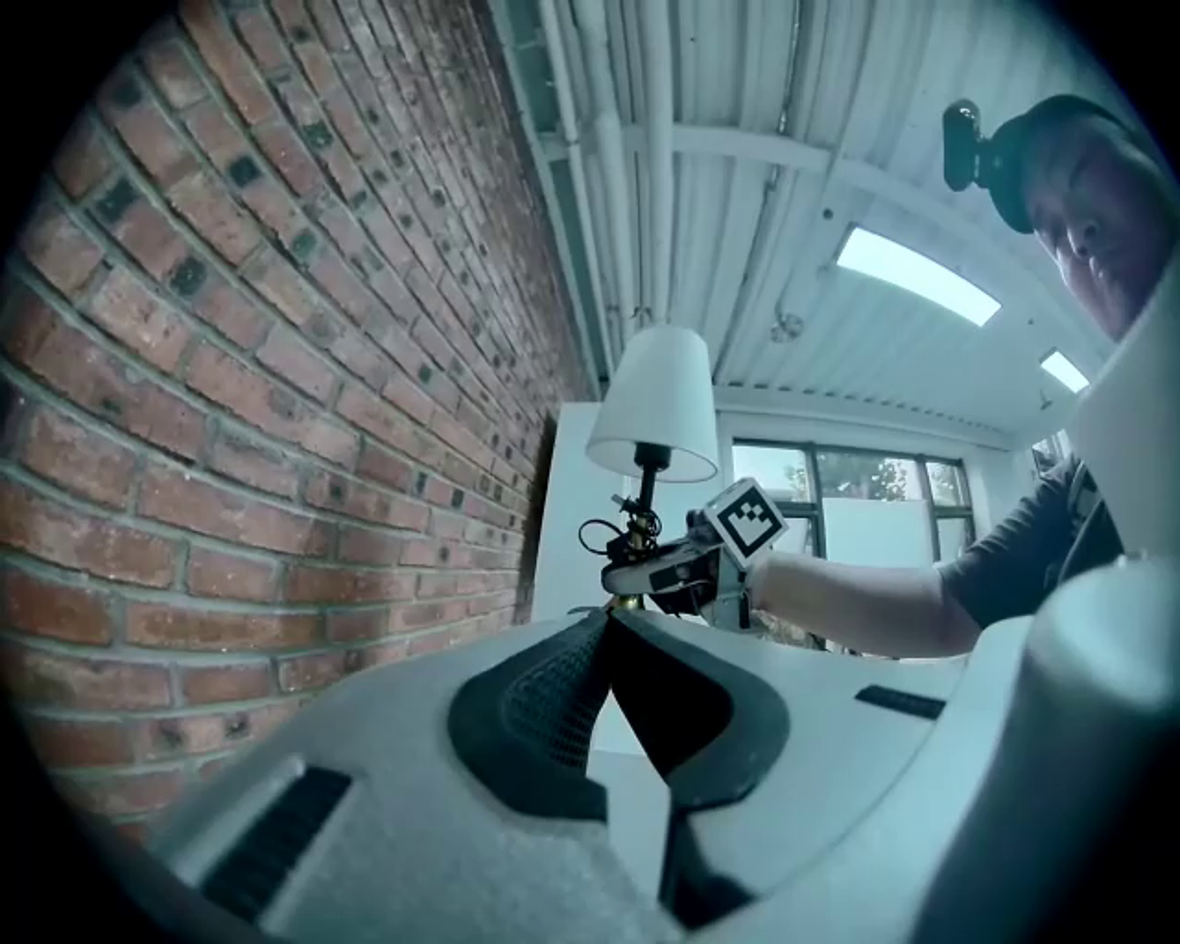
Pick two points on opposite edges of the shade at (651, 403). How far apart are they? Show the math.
Real span ≈ 12.2 cm
Edges: (603, 403), (712, 403)
Apparent span = 712 - 603 = 109 px
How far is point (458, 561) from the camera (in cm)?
55.7
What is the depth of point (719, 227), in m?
1.084
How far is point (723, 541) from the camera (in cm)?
25.0
